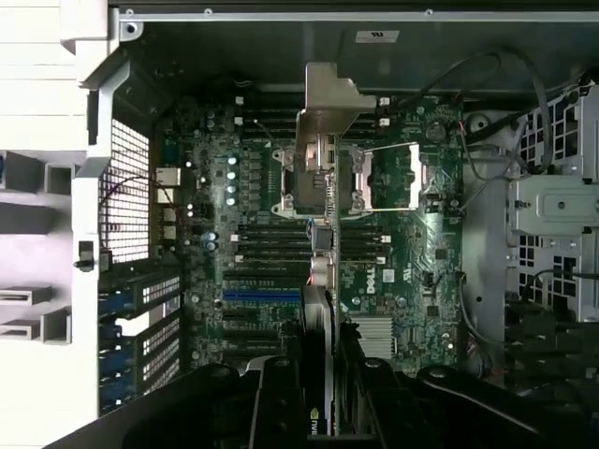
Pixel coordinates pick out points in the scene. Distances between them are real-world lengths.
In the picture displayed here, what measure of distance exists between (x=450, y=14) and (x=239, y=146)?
22.3 cm

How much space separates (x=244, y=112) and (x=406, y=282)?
0.787ft

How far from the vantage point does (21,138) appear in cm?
40.6

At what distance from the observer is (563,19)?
233 mm

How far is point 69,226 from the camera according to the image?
1.312 ft

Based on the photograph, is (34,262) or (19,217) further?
(34,262)

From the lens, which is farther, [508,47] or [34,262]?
[34,262]

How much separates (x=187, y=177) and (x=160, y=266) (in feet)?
0.32

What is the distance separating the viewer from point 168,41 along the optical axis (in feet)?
0.87

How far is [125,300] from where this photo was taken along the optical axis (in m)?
0.27

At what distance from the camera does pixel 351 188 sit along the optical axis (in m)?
0.38

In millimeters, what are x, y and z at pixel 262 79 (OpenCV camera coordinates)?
(-35, -146, 357)

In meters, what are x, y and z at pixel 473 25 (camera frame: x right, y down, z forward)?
(0.114, -0.133, 0.237)

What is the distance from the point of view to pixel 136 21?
233 millimetres

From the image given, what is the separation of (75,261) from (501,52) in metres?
0.34

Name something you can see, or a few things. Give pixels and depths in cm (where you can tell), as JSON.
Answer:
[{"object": "CPU socket", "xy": [387, 178], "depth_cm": 37.6}, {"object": "gpu", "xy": [320, 238]}]

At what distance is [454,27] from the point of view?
0.785 feet

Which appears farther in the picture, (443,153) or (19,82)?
(19,82)
